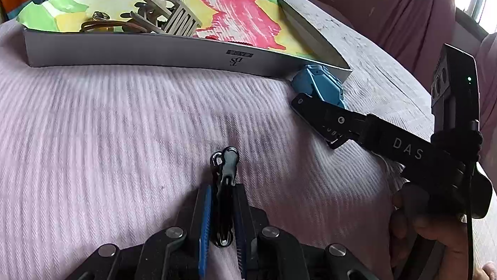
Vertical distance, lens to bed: 4 inches
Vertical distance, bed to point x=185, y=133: 0 inches
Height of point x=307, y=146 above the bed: 0 inches
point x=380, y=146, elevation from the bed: 2 inches
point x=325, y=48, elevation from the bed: 1 inch
